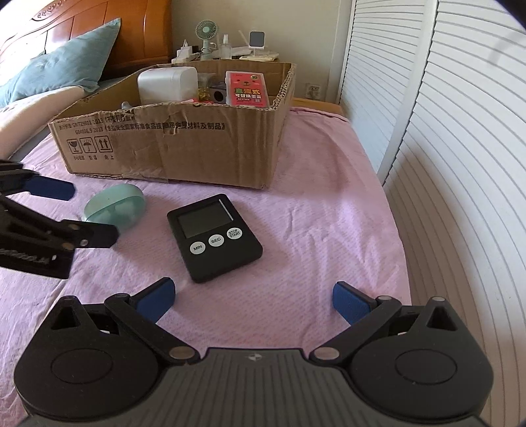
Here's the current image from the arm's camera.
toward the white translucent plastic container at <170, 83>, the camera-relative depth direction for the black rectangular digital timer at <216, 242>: farther
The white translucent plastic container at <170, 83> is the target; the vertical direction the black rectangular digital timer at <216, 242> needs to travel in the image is up.
